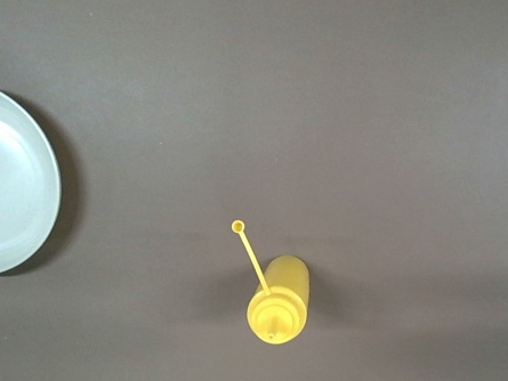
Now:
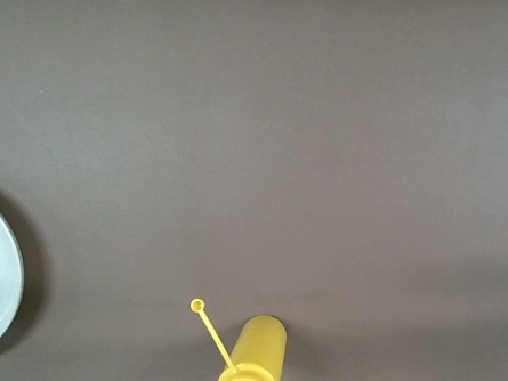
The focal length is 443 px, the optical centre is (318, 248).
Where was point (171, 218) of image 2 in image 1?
[208, 152]
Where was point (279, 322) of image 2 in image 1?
[303, 264]
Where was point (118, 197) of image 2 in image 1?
[158, 127]
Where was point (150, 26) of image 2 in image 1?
out of view
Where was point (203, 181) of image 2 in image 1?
[243, 119]
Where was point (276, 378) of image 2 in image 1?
[305, 305]
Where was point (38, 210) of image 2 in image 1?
[78, 133]
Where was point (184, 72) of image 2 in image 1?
[233, 8]
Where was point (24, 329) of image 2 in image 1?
[56, 249]
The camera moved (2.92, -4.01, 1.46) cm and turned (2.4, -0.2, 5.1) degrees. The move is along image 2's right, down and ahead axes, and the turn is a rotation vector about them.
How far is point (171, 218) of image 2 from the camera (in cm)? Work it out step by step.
Match in image 1: (208, 152)
Lens distortion: small
Corrected for the turn = (208, 152) rotated by (-2.4, 0.2, -5.1) degrees = (203, 181)
Disparity in y = 181 - 218 = -37 px
Pixels from centre = 181 - 248 = -67 px
Depth = (focal length * move down - pixels from centre * move ahead) / disparity = (443 * (-4.01) - (-67) * 1.46) / (-37) = (-1776.43 - (-97.82)) / (-37) = -1678.61 / (-37) = 45.4 cm
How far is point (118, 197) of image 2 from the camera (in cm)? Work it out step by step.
Match in image 1: (158, 127)
Lens distortion: small
Corrected for the turn = (158, 127) rotated by (-2.4, 0.2, -5.1) degrees = (152, 161)
Disparity in y = 161 - 197 = -36 px
Pixels from centre = 161 - 248 = -87 px
Depth = (focal length * move down - pixels from centre * move ahead) / disparity = (443 * (-4.01) - (-87) * 1.46) / (-36) = (-1776.43 - (-127.02)) / (-36) = -1649.41 / (-36) = 45.8 cm
